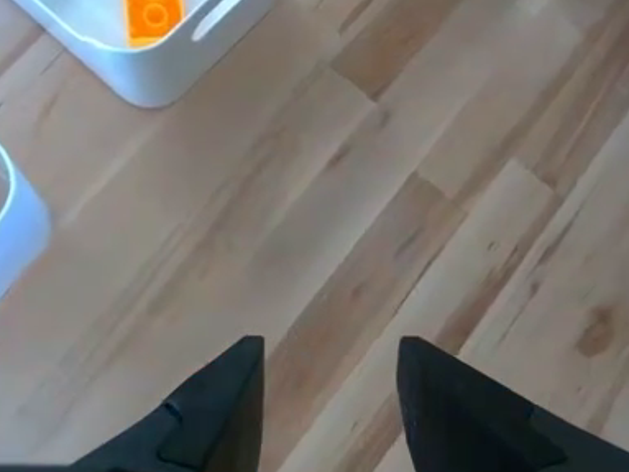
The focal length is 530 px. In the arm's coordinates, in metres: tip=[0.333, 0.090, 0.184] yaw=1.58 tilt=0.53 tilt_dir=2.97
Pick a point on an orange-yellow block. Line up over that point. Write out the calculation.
Orange-yellow block: pixel (151, 4)
Where the gripper would land: (274, 363)
Offset right in the image: about -0.071 m
Offset up in the image: about 0.195 m
Image right, in the arm's axes = (cos(yaw), sin(yaw)) = (cos(1.58), sin(1.58)) = (-0.009, 1.000)
Image up, in the arm's axes = (-sin(yaw), cos(yaw)) = (-1.000, -0.009)
Move = offset right * image right + offset up * image up = -0.071 * (-0.009, 1.000) + 0.195 * (-1.000, -0.009) = (-0.194, -0.073) m
Goal = tip + move = (0.333, 0.090) + (-0.194, -0.073) = (0.139, 0.017) m
Distance to move = sqrt((-0.194)^2 + (-0.073)^2) = 0.207 m
Lined up already (within 0.02 m)? 0.207 >= 0.02, so no
